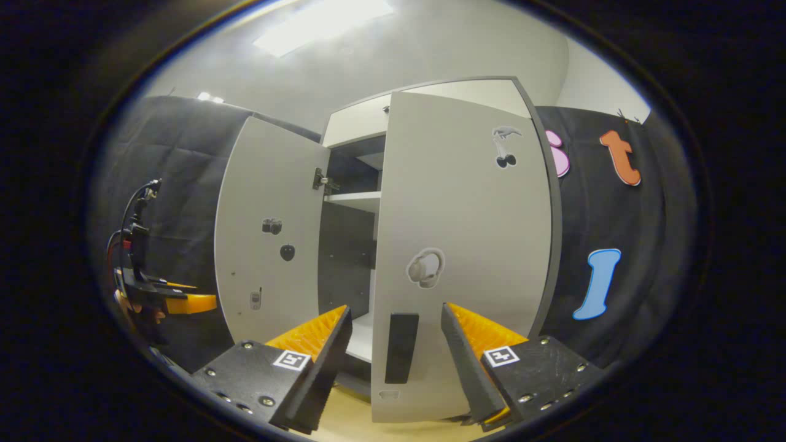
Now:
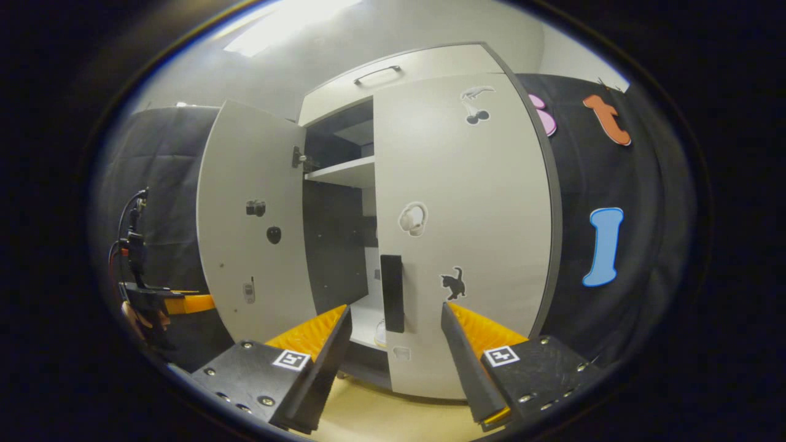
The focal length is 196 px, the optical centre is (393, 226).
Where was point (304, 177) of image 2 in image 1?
[323, 198]
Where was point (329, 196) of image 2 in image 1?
[345, 218]
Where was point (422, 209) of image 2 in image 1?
[438, 256]
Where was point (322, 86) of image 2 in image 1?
[349, 108]
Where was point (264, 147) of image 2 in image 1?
[287, 166]
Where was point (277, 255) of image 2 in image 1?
[289, 271]
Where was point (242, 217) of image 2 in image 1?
[258, 233]
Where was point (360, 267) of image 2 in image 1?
[365, 287]
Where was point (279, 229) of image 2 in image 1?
[292, 247]
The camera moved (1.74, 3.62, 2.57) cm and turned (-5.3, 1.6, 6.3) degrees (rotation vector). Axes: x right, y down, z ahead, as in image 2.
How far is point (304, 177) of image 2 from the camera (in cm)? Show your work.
Same point in image 1: (323, 198)
Lens distortion: too large to triangulate
Depth by eye ~ 43.8 cm
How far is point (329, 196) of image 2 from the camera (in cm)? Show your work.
Same point in image 1: (345, 218)
Lens distortion: small
Corrected for the turn = (345, 218) rotated by (5.3, -1.6, -6.3) degrees = (337, 205)
Disparity in y = 205 - 196 = 9 px, too small to triangulate
Depth by eye ~ 53.1 cm
